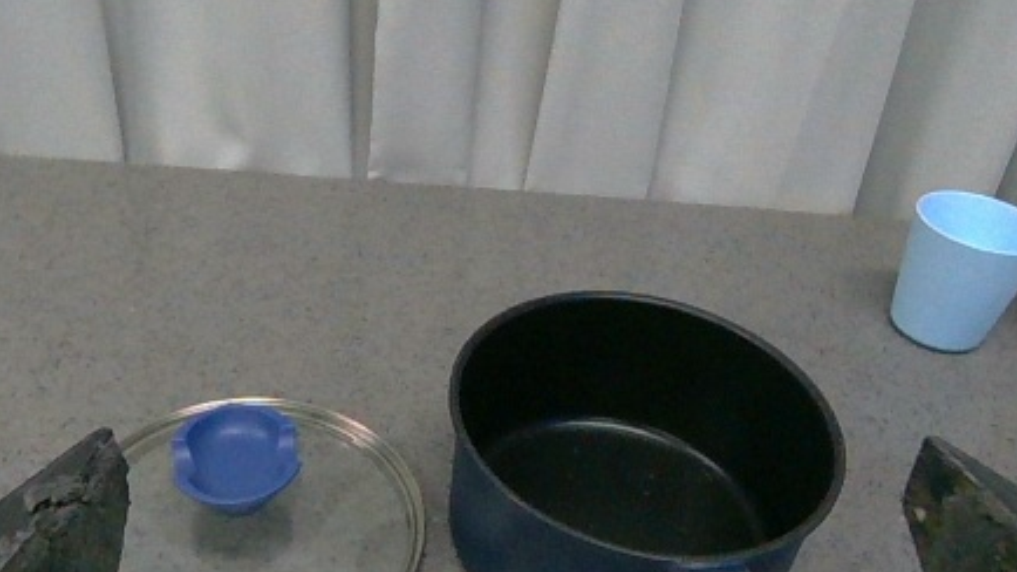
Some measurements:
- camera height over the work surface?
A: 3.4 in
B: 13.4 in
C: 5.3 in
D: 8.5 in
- B
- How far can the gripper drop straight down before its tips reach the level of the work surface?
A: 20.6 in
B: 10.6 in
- B
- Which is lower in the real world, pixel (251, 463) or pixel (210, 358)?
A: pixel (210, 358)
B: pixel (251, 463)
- A
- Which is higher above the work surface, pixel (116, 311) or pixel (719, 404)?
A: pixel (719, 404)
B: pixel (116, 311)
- A
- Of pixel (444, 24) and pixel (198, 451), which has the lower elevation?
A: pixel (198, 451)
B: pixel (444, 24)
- A
